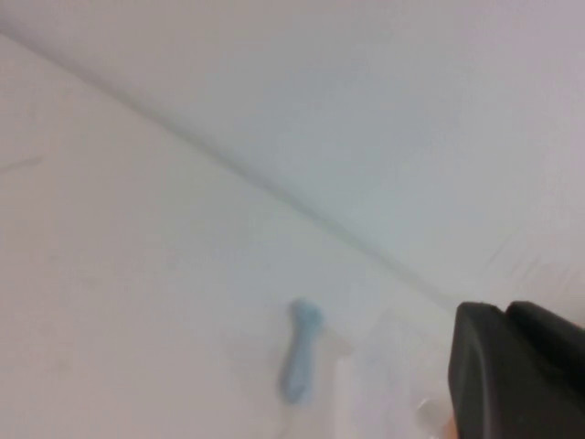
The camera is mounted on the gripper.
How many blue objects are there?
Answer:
There is one blue object.
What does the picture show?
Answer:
A blurry, pale surface with a small blue elongated object on it, some indistinct whitish shapes nearby, and a dark gripper part at the lower right.
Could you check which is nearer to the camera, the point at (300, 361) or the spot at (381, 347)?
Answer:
the point at (300, 361)
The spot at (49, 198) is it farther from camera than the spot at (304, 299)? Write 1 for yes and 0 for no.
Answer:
0
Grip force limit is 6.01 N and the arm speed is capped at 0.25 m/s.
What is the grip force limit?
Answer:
The grip force limit is 6.01 N.
